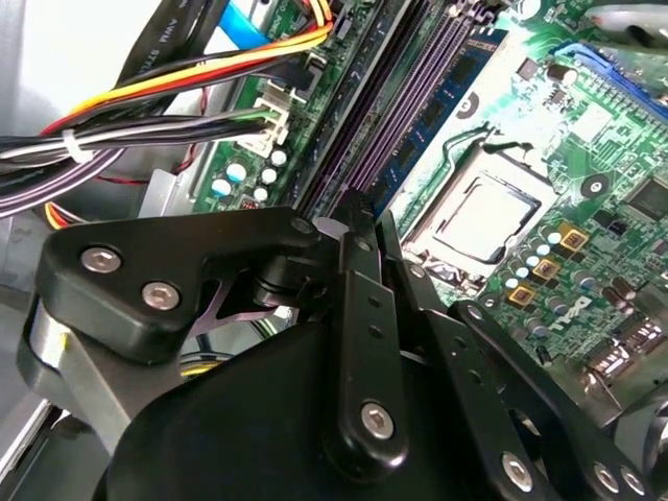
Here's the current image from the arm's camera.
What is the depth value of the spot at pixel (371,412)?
6.6cm
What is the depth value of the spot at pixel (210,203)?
18.4cm
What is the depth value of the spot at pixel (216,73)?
11.0cm
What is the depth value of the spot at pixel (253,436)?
6.1cm
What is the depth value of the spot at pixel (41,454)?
19.1cm
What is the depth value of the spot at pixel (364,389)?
7.0cm
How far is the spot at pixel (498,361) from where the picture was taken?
11.0cm
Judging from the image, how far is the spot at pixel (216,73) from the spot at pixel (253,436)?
9.1cm
